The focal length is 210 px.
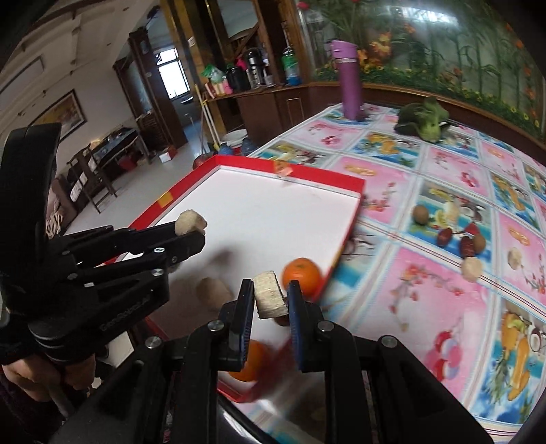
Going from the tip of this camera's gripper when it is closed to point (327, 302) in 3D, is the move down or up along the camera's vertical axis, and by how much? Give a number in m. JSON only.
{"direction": "down", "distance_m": 0.026}

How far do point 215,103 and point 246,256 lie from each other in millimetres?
2059

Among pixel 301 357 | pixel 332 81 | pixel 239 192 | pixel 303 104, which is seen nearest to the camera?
pixel 301 357

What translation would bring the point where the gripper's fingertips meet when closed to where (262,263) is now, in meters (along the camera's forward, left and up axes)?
(0.079, 0.009, 0.004)

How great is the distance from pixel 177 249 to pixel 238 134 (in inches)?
77.00

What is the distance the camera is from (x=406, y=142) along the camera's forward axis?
337 millimetres

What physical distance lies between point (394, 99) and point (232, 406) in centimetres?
140.8

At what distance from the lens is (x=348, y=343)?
6.5cm

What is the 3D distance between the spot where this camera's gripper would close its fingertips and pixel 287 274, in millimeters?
37

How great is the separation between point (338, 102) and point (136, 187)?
271.2 centimetres

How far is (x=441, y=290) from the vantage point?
0.473 feet

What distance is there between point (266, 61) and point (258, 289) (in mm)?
1931

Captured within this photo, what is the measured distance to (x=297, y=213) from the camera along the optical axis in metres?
0.251

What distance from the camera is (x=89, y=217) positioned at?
7.898ft

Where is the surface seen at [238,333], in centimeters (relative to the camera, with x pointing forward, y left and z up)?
(7.4, 1.3, -4.0)

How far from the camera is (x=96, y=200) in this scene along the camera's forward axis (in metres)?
2.761

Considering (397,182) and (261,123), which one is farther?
(261,123)

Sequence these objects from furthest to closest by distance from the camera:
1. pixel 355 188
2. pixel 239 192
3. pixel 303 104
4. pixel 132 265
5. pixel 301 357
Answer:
pixel 303 104 → pixel 239 192 → pixel 355 188 → pixel 132 265 → pixel 301 357

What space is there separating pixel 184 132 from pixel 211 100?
1.892 meters

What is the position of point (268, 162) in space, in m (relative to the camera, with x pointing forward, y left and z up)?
(0.303, 0.003, 0.103)

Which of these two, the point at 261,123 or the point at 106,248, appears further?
the point at 261,123

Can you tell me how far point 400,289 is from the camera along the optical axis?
16.0 cm

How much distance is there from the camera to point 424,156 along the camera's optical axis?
0.294 metres

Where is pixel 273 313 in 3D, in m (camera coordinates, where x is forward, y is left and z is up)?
(0.109, -0.002, -0.045)

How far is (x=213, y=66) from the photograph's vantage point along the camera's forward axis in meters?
1.433

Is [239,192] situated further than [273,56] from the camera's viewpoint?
No

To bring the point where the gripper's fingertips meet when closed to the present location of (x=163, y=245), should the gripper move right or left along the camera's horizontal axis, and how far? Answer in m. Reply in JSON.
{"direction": "left", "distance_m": 0.075}
